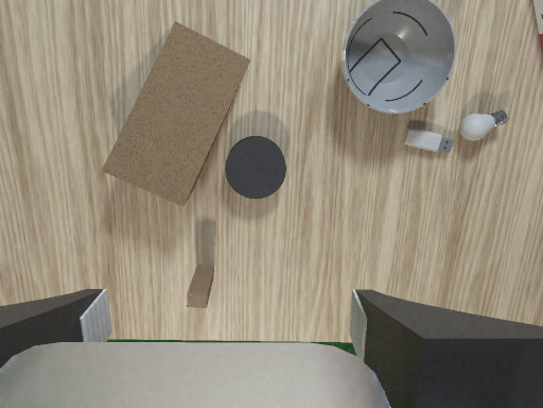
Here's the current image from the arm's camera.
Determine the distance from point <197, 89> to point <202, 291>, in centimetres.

16.2 centimeters

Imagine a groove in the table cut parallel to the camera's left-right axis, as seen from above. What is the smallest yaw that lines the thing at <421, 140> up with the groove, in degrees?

13 deg

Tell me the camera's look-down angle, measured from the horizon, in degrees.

73 deg

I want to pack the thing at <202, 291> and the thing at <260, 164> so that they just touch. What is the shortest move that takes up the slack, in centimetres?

7.8 centimeters

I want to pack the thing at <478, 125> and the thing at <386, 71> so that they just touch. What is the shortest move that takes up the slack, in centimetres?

4.6 centimeters

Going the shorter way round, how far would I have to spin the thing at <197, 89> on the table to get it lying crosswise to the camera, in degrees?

64 deg

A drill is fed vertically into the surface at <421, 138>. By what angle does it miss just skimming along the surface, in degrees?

89 deg

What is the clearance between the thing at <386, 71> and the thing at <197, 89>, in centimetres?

7.3 centimeters

